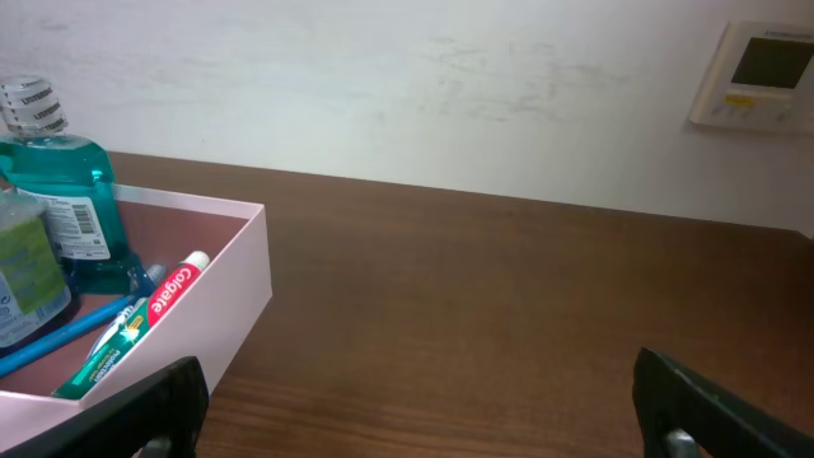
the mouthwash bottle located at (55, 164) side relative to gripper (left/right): left
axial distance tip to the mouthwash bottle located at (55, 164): 20.9cm
